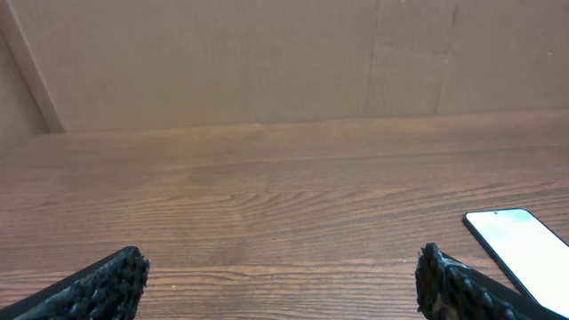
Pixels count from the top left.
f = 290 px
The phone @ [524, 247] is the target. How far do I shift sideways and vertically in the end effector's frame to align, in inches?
right: 9.5 inches, down: 5.3 inches
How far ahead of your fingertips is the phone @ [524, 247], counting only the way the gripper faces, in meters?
0.150 meters
